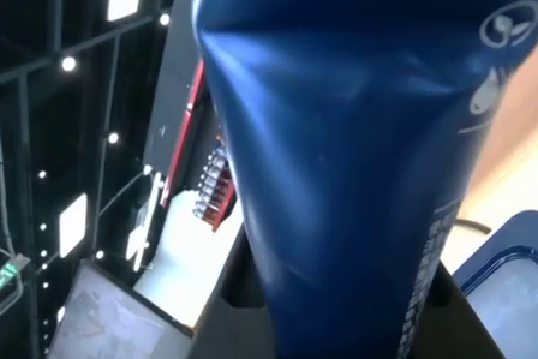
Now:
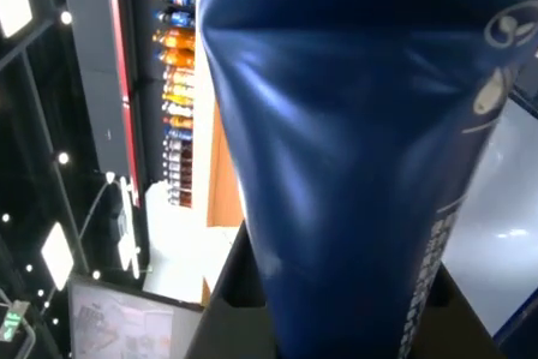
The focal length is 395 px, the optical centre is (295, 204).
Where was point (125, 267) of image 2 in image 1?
[128, 256]
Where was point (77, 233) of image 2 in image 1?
[98, 209]
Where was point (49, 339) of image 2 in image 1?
[34, 300]
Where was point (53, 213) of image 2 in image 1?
[85, 184]
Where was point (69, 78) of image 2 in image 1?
[146, 71]
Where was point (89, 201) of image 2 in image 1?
[121, 184]
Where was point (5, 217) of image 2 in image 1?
[42, 174]
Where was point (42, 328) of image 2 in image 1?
[31, 287]
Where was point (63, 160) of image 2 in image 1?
[112, 139]
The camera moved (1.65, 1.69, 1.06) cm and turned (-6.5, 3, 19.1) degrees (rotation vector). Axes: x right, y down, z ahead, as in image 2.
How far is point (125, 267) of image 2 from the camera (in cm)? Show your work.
Match in image 1: (128, 256)
Lens distortion: small
With the camera's turn undone = (128, 256) rotated by (6.5, -3, -19.1) degrees = (126, 268)
Shift in x = 126 - 125 = 1 px, too small to triangulate
Estimated depth ≈ 453.0 cm
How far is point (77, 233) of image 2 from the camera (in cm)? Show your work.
Match in image 1: (98, 209)
Lens distortion: small
With the camera's turn undone = (98, 209) rotated by (6.5, -3, -19.1) degrees = (78, 234)
Shift in x = 78 - 77 = 1 px, too small to triangulate
Estimated depth ≈ 425.2 cm
